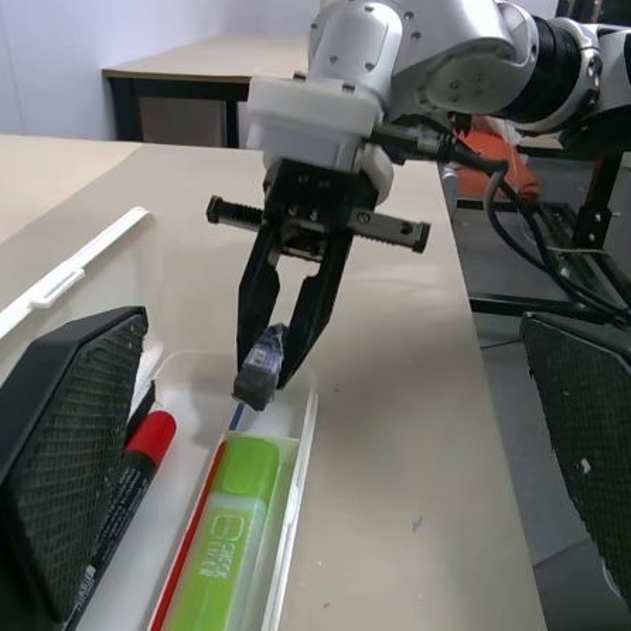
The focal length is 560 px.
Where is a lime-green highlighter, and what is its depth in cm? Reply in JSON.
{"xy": [211, 592], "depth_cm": 19.6}
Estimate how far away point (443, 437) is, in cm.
27.8
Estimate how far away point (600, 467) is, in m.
0.077
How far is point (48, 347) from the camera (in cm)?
7.6
